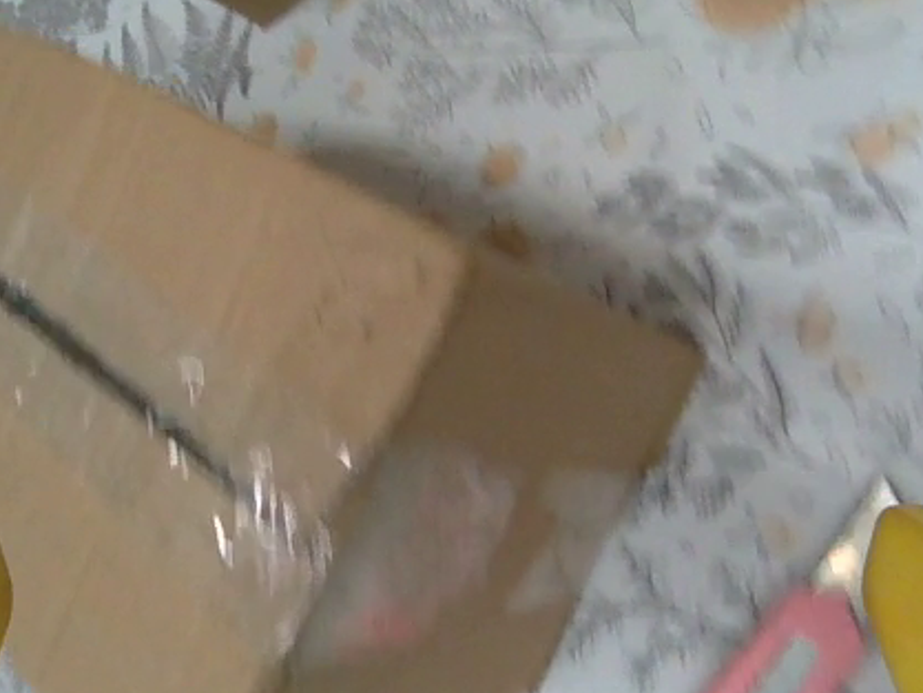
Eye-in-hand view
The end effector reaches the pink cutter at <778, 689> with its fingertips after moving 4.2 inches right, 6.6 inches down and 4.2 inches forward.
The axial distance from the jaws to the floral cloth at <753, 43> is 9.4 inches.
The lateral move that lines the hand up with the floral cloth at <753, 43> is 4.7 inches right.
